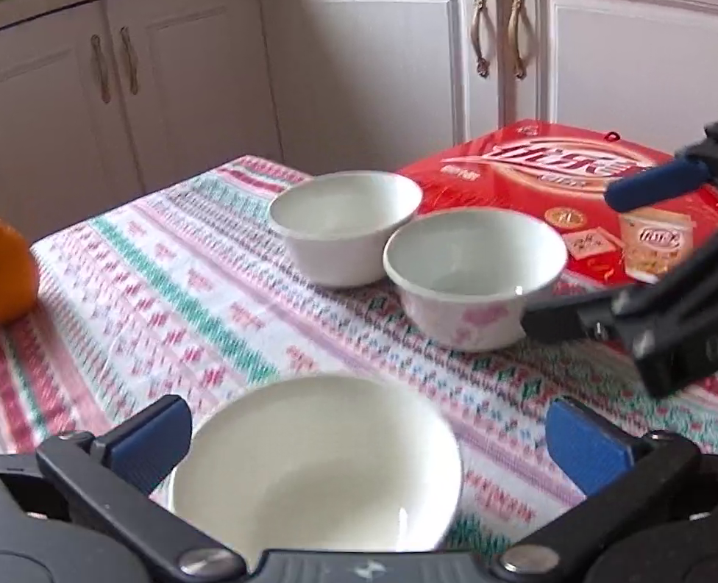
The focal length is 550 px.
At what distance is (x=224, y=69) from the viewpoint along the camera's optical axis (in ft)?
3.755

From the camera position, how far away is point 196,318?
37.6cm

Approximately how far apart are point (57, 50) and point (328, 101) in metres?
0.586

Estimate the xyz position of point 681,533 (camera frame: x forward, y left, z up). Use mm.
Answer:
(57, -42, -32)

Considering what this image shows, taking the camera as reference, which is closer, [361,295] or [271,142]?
[361,295]

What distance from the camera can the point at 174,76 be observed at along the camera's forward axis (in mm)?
1066

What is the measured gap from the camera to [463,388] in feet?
0.975

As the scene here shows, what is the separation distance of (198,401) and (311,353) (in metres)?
0.076

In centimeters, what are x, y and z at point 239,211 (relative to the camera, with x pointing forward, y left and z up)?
(51.6, 11.5, 7.7)

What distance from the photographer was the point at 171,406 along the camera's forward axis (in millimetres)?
134

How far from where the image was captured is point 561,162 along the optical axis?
0.569 m

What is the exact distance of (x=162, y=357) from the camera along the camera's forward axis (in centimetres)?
34.3

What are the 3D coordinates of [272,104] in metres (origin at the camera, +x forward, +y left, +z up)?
(1.271, 0.212, 0.455)

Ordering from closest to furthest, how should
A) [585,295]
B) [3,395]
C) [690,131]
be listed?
1. [585,295]
2. [3,395]
3. [690,131]

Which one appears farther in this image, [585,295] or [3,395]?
[3,395]

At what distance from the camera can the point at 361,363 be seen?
1.061 ft

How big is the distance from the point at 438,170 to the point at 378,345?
0.297 metres

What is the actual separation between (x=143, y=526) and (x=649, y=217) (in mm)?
512

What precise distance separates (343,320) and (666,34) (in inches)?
23.73

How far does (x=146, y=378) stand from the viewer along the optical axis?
0.327 meters

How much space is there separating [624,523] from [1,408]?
1.215 feet

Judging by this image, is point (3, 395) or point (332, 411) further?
point (3, 395)

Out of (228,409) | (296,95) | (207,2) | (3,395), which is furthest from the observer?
(296,95)
